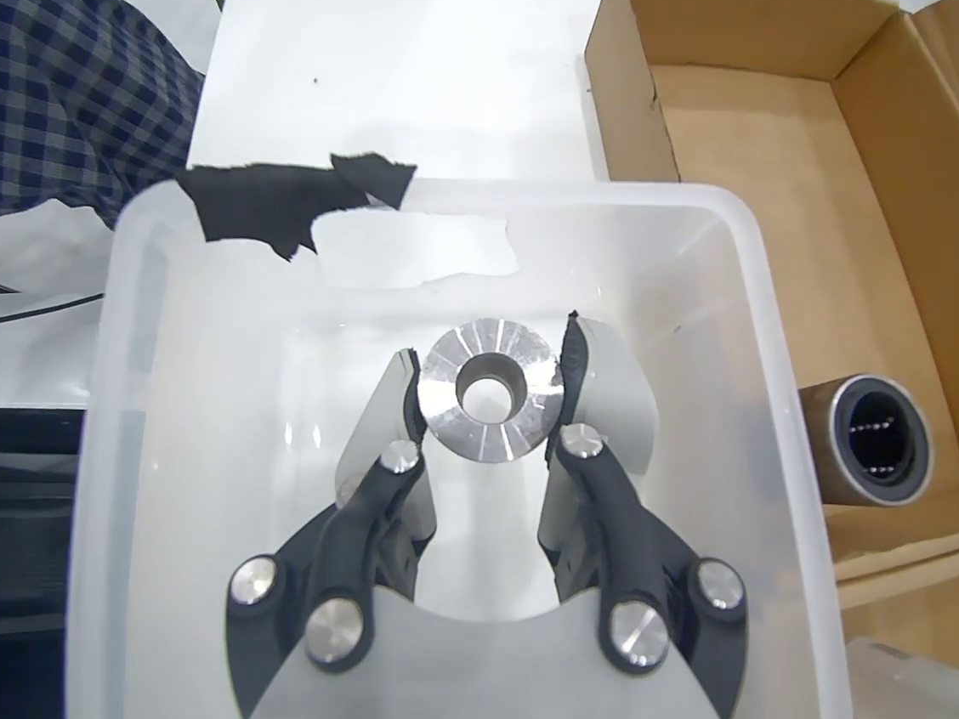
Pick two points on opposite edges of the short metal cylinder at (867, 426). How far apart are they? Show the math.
True span ≈ 4.9 cm
Opposite edges: (856, 375), (884, 505)
Span in pixels = √((884 - 856)² + (505 - 375)²) = 133 px
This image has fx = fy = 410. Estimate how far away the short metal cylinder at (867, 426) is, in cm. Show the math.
Depth = focal length · true span / span in pixels = 410 · 4.9 / 133 = 15.1 cm
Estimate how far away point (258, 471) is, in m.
0.182
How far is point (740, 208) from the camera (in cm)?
13.4
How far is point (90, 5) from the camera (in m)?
0.275
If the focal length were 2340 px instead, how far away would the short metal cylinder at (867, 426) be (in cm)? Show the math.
Depth = focal length · true span / span in pixels = 2340 · 4.9 / 133 = 86.2 cm
